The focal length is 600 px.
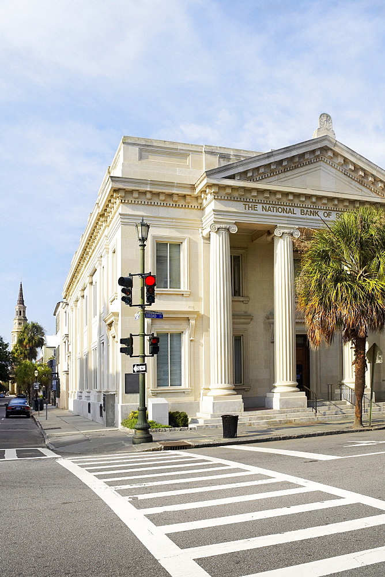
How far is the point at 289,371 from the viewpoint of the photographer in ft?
88.2

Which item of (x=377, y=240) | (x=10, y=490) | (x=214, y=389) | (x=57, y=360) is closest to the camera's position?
(x=10, y=490)

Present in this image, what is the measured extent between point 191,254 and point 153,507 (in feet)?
64.9

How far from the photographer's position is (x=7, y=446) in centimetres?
2078

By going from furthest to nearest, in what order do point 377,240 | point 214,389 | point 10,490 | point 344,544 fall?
point 214,389 > point 377,240 > point 10,490 > point 344,544

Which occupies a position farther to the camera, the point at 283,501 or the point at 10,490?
the point at 10,490

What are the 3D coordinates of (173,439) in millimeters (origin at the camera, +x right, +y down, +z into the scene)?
(-648, 5058, 19984)

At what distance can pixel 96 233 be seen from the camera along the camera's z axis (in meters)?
35.6

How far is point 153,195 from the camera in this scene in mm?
27219

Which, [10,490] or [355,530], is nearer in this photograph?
[355,530]

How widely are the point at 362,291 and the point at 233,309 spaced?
9.19m

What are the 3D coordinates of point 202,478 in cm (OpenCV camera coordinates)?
(18, 360, 1133)

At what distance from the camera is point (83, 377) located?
44.2m

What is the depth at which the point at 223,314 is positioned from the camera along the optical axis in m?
26.1

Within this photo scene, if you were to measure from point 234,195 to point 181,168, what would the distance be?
298 cm

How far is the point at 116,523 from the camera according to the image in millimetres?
7793

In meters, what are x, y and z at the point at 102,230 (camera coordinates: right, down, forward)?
(-5.05, -3.24, 33.31)

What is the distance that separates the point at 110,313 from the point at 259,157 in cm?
1012

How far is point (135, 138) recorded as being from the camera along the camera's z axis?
27469 millimetres

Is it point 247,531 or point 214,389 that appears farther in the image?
point 214,389

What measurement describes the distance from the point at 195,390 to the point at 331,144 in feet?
44.0

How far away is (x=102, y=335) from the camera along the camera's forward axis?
34.1 m

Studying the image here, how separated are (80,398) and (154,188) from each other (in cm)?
2291
